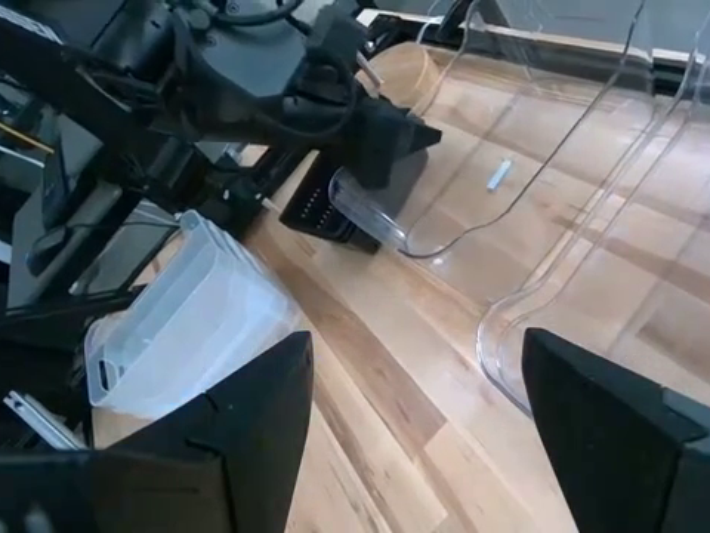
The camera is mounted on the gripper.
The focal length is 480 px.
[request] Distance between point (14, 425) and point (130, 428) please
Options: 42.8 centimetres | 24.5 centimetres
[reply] 24.5 centimetres
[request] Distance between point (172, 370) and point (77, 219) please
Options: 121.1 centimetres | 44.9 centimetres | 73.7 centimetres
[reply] 73.7 centimetres
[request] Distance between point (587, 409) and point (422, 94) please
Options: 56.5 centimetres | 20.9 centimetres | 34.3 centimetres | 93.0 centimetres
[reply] 56.5 centimetres
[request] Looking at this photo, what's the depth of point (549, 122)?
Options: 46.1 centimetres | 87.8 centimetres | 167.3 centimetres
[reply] 46.1 centimetres
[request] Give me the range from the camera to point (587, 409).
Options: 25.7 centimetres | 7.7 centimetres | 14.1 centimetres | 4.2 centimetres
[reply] 7.7 centimetres
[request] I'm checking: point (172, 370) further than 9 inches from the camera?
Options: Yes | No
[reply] Yes
